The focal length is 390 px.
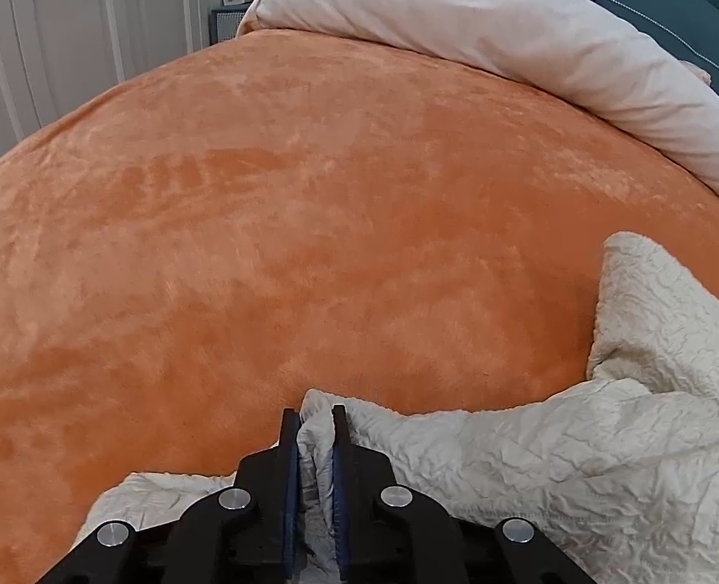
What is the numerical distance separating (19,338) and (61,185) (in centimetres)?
13.7

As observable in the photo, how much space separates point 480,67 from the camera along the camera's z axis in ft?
1.842

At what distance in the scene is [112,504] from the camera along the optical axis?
8.1 centimetres

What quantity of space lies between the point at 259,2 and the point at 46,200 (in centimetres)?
65.5

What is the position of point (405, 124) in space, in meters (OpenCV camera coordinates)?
(0.043, -0.147, 0.318)

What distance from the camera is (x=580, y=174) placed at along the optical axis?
0.323 m

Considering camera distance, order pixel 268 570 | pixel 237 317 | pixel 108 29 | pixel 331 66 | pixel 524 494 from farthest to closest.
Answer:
pixel 108 29
pixel 331 66
pixel 237 317
pixel 524 494
pixel 268 570

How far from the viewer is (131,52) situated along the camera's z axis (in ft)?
3.078

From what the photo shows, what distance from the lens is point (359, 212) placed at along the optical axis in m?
0.213

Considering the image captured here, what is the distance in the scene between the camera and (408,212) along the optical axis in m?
0.220

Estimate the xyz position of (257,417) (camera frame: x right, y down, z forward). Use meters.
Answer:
(-0.034, 0.043, 0.125)

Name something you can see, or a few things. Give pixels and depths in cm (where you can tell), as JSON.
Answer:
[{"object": "cream crinkled garment", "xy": [596, 470]}, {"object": "pale duvet", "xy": [502, 19], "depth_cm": 48.7}, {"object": "orange bedspread", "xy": [247, 254], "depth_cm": 17.7}]

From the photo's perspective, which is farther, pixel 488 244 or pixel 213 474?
pixel 488 244

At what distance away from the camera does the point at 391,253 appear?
19.3 cm

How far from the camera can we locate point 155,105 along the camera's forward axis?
30.4cm

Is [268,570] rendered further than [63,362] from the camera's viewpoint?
No

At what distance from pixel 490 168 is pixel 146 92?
13.68 inches

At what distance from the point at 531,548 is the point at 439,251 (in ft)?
0.521
